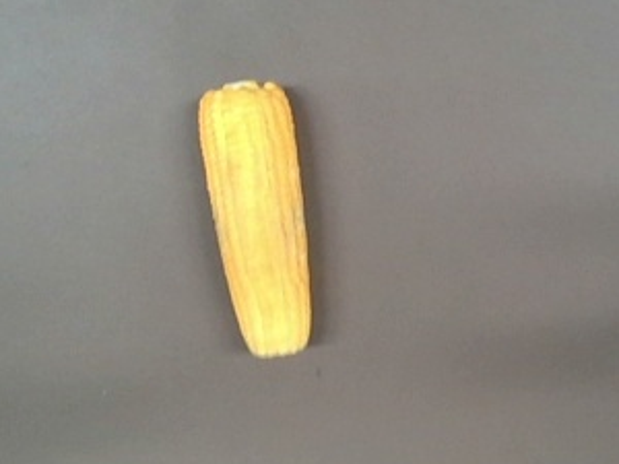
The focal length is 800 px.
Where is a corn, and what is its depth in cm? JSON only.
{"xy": [248, 143], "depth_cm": 42.7}
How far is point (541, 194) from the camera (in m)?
0.480
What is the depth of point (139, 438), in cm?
50.5
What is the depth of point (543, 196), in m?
0.480
